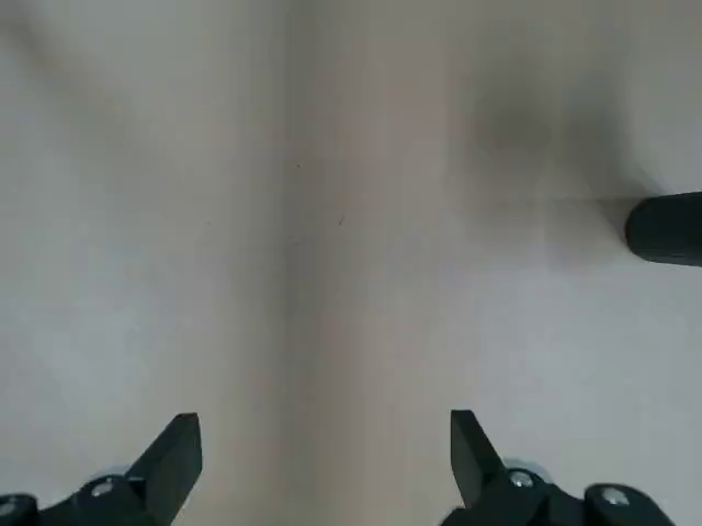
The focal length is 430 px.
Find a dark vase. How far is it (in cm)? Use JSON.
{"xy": [667, 229], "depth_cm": 51.5}
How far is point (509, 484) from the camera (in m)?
0.095
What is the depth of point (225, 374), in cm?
63.3
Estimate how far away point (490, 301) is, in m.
0.620
